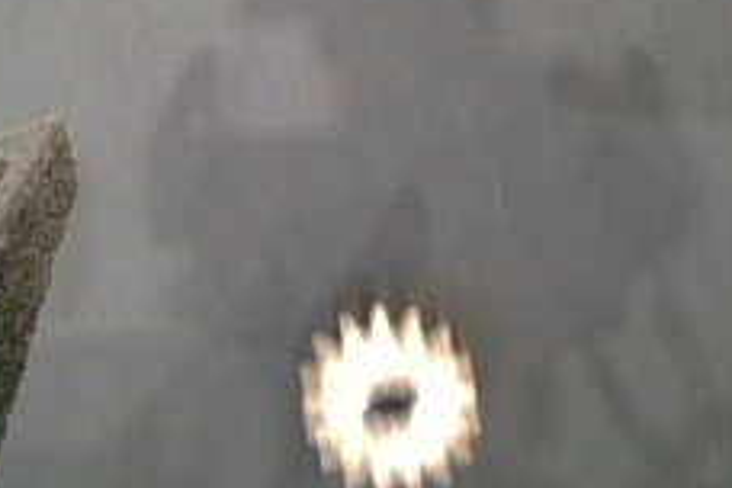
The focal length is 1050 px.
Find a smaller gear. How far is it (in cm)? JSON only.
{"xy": [386, 377], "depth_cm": 24.9}
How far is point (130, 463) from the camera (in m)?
0.282
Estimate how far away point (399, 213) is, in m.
0.261
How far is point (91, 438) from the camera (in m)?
0.280
